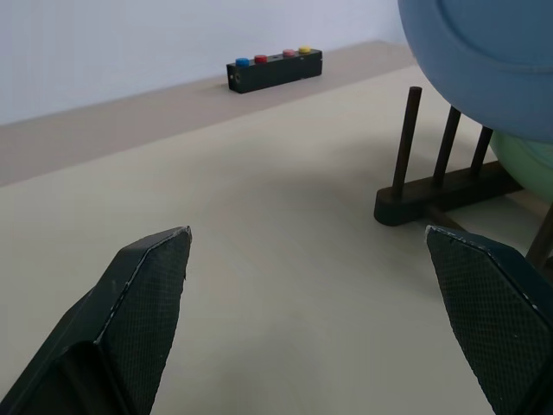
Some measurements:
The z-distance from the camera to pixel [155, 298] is 0.075 meters.
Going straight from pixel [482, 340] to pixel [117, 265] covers 0.081 meters.
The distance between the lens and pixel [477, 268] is 0.076 meters.
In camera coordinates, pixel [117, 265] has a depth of 0.071 meters.
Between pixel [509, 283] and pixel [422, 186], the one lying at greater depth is pixel [422, 186].
